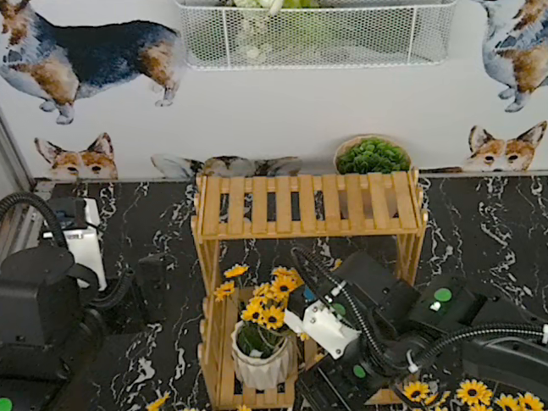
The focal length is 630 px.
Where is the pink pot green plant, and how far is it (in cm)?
(362, 153), 111.1 cm
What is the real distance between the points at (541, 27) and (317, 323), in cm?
66.5
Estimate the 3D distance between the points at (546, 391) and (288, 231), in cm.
37.9
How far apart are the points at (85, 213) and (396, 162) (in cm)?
63.4
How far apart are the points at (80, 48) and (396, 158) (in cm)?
56.9
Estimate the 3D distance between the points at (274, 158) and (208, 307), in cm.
45.6
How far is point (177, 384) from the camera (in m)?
0.971
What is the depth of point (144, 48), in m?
1.055
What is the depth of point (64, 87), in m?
1.111
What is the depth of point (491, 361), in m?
0.532
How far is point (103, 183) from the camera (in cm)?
125.0
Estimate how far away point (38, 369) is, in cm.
50.9
